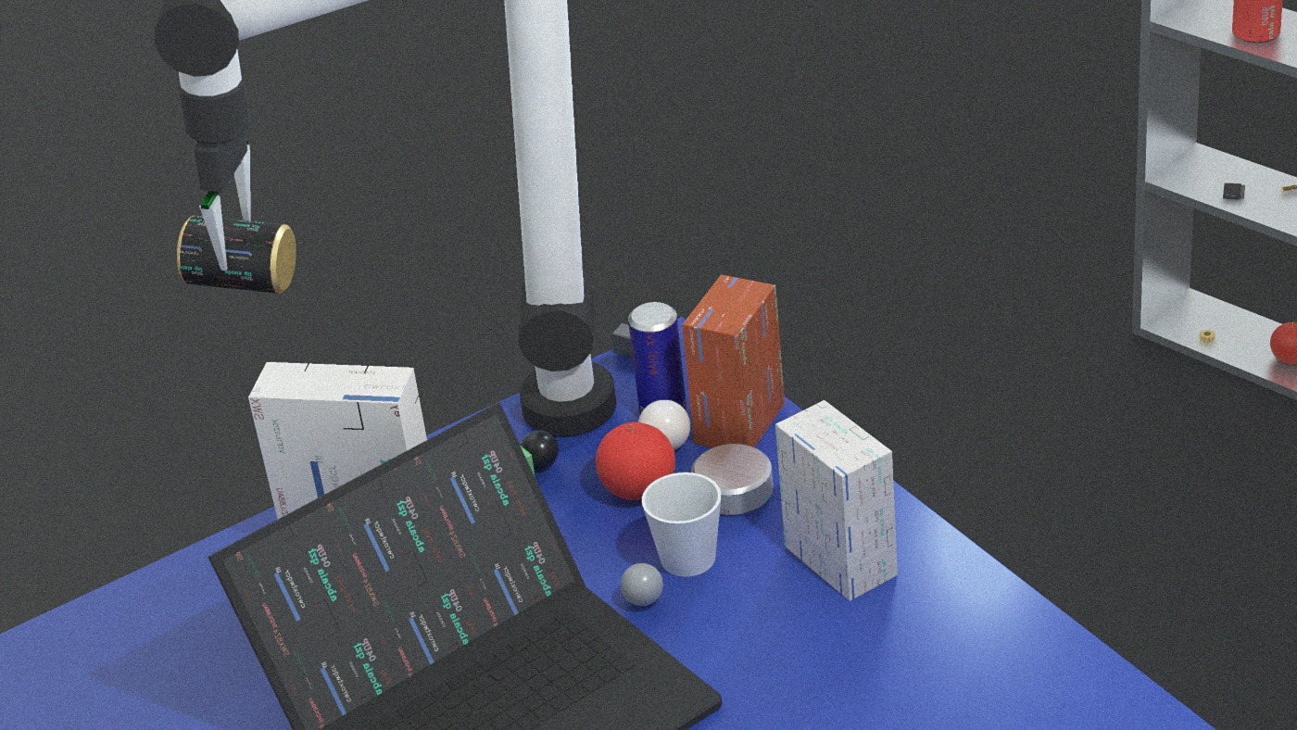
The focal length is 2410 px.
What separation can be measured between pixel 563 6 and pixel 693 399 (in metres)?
0.461

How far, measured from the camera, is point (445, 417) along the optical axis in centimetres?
420.7

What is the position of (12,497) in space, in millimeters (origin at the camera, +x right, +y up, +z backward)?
(-1091, -227, -4140)

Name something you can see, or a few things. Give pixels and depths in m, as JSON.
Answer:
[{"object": "ball", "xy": [641, 585], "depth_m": 2.404}]

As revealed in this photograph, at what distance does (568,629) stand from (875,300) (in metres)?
2.069

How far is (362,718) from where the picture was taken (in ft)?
7.614

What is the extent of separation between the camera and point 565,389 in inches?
104.47

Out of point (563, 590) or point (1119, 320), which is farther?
point (1119, 320)

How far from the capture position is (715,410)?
2592mm

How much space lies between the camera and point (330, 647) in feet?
7.593

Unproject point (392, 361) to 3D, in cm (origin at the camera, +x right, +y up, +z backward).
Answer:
(-46.3, 0.6, -435.7)

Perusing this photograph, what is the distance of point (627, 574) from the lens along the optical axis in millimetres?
2413

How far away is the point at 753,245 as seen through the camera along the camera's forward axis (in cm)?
455.3

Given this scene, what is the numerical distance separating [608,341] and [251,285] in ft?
5.976

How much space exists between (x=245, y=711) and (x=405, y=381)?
0.365m

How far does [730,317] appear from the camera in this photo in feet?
8.343

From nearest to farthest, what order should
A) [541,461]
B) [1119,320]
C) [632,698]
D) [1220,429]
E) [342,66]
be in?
[632,698], [541,461], [1220,429], [1119,320], [342,66]

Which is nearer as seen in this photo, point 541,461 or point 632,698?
point 632,698
